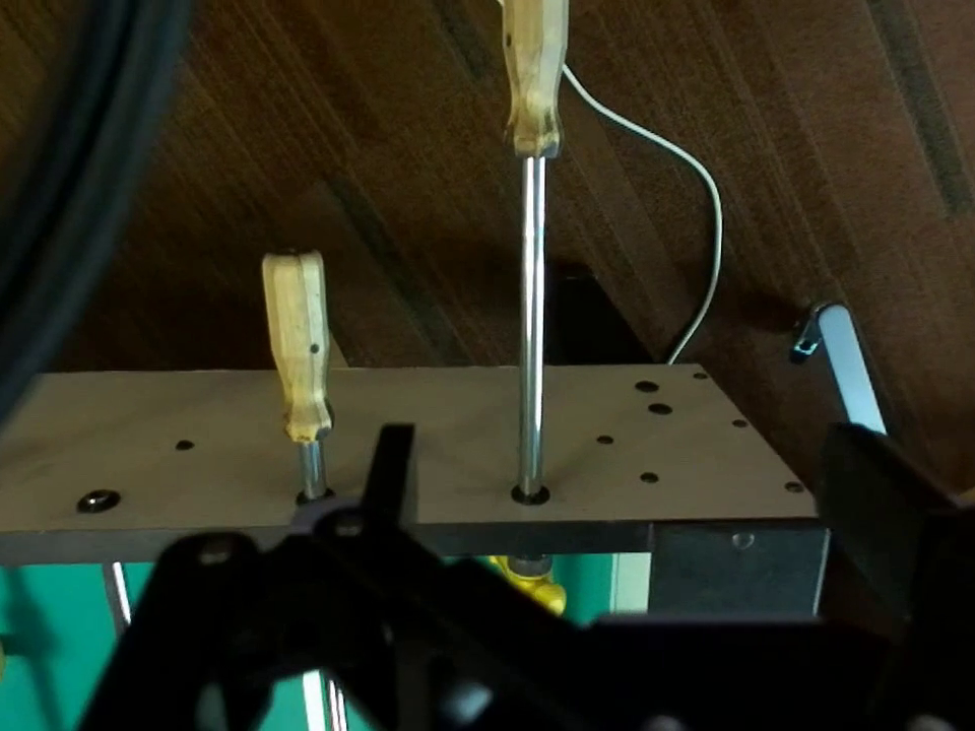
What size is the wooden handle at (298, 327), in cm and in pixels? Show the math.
Physical size ≈ 12.4 cm
Edge pixels: (291, 255), (310, 440)
Size in the image = √((310 - 291)² + (440 - 255)²) = 186 px
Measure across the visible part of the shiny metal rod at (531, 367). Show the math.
Physical size ≈ 23.0 cm
Edge pixels: (530, 497), (535, 157)
Size in the image = √((535 - 530)² + (497 - 157)²) = 340 px
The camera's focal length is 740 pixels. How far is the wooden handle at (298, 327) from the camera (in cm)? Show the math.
Depth = focal length × physical size / size in the image = 740 × 12.4 / 186 = 49.3 cm
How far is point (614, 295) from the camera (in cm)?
137.2
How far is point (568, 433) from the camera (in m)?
0.622
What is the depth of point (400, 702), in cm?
9.9
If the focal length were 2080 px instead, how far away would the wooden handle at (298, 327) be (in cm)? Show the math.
Depth = focal length × physical size / size in the image = 2080 × 12.4 / 186 = 138.7 cm
